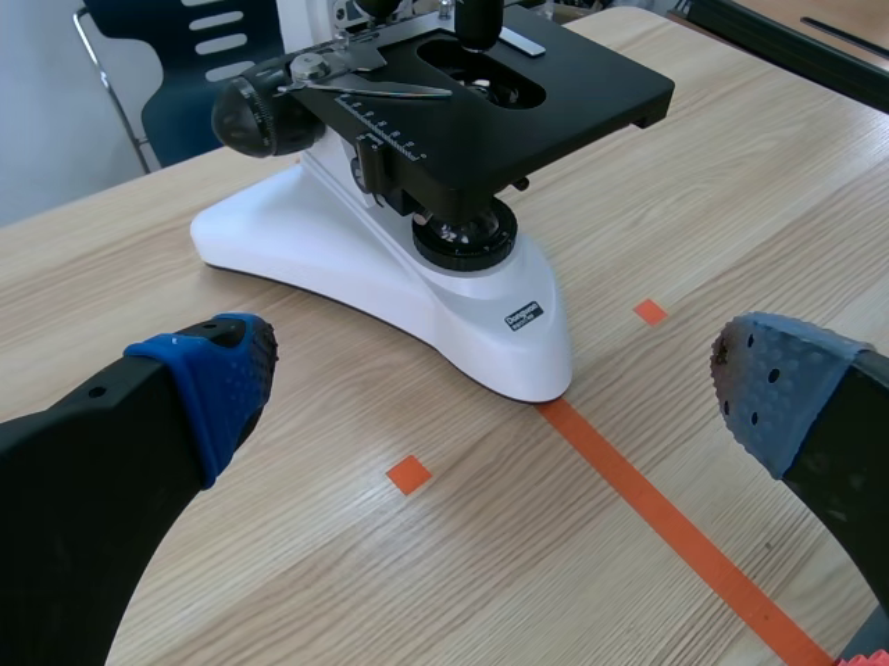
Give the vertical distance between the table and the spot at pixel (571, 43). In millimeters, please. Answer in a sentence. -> Relative to the table, the height of the spot at pixel (571, 43) is 176 mm.
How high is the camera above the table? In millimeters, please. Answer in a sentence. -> The lens's height over the table is 303 mm.
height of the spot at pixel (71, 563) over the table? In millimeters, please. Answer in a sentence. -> Relative to the table, the height of the spot at pixel (71, 563) is 233 mm.
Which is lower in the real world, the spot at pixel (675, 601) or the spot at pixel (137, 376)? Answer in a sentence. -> The one that's lower is the spot at pixel (675, 601).
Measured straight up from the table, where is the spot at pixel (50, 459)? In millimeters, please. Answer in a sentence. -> Measured up from the table, the spot at pixel (50, 459) is at 244 mm.
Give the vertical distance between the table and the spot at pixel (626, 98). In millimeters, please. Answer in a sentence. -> Relative to the table, the height of the spot at pixel (626, 98) is 177 mm.
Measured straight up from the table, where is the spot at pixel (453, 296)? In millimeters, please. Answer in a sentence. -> The spot at pixel (453, 296) is 64 mm above the table.
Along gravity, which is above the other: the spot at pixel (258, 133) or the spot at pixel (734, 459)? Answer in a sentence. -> The one that's higher is the spot at pixel (258, 133).
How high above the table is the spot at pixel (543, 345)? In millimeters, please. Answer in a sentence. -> The spot at pixel (543, 345) is 47 mm above the table.
